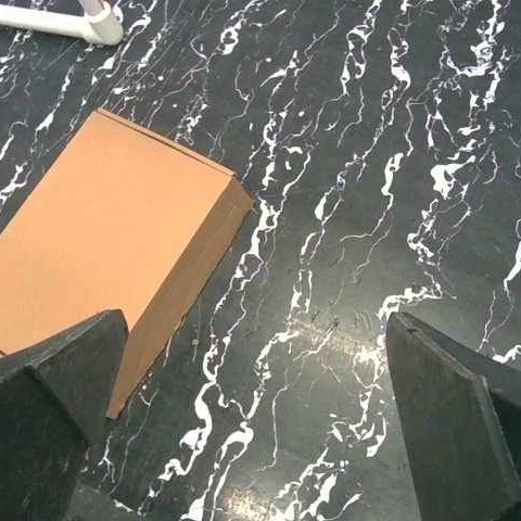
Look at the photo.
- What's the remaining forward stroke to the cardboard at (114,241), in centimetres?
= 22.6
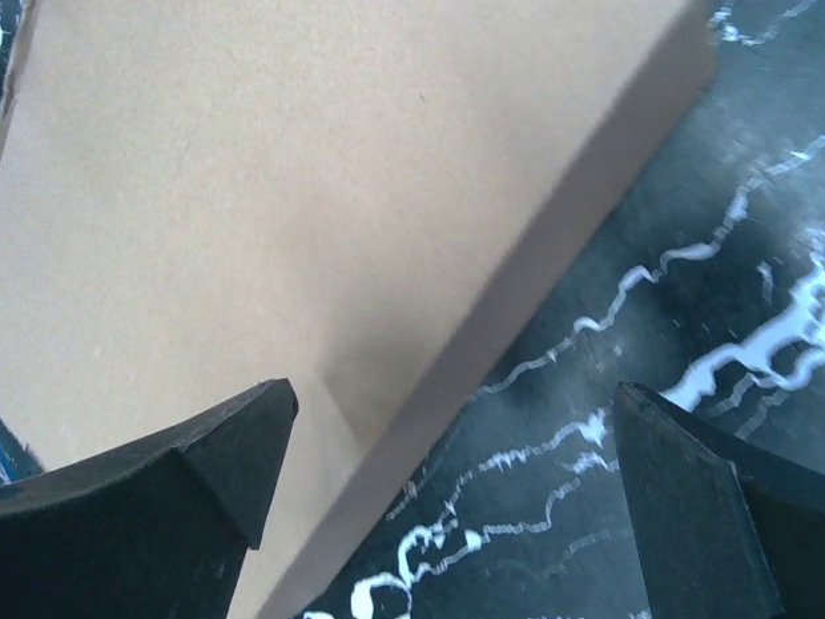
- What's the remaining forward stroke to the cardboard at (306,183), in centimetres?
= 4.8
